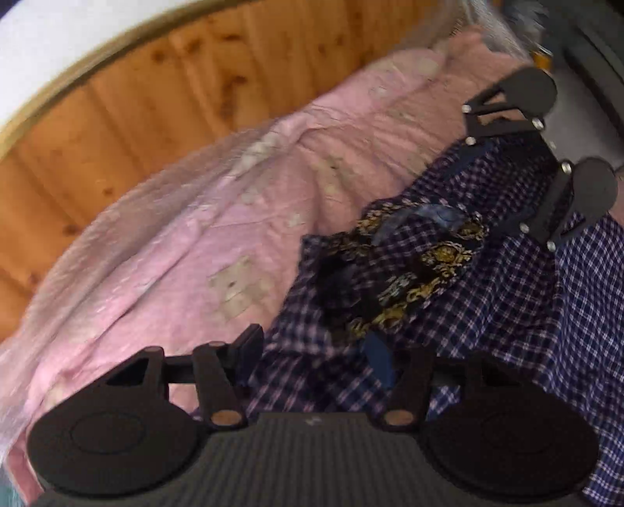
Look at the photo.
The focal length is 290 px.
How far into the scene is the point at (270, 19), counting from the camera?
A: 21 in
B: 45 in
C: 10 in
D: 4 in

C

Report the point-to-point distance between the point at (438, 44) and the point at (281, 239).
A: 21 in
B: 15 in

A

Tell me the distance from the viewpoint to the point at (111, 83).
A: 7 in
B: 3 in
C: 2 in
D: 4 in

A

